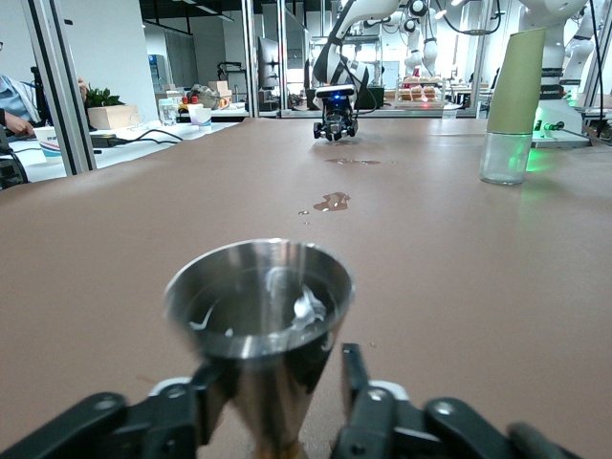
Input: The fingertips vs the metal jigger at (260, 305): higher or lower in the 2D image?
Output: lower
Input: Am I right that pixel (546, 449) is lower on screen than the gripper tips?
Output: yes
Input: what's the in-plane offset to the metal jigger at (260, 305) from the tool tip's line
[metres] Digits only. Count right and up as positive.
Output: [-0.007, 0.039]
